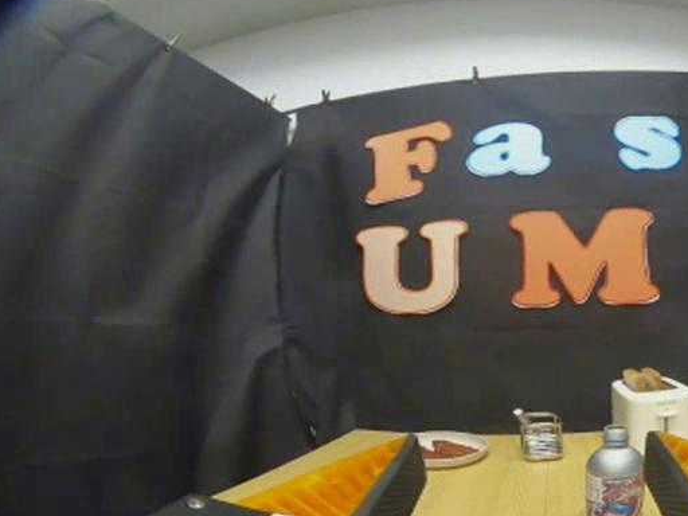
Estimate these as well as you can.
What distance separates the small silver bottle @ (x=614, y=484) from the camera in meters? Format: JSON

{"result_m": 0.276}

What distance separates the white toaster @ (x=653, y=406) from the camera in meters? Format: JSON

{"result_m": 0.485}

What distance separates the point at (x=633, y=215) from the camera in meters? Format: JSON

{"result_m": 0.873}

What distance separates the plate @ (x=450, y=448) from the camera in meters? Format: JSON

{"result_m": 0.672}

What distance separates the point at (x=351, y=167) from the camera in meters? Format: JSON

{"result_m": 1.282}

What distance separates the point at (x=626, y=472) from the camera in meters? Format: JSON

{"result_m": 0.275}

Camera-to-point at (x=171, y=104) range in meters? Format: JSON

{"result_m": 1.024}

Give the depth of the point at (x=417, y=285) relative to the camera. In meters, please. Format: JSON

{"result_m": 1.051}

